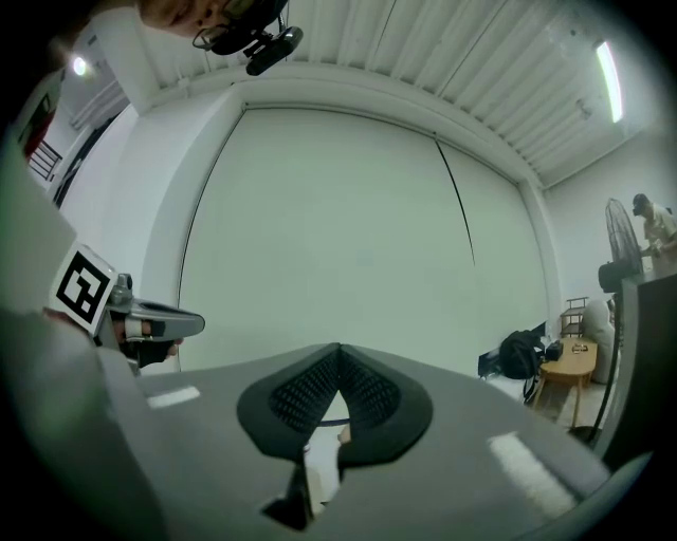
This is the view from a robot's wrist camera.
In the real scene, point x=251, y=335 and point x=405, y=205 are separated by 1060 millimetres, point to point.
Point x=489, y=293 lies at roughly 888 millimetres from the camera.
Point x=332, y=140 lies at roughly 916 millimetres from the camera.
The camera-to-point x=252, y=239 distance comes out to 693 millimetres.
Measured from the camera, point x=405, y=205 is 887 millimetres away.
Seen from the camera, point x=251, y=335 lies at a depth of 609 millimetres.
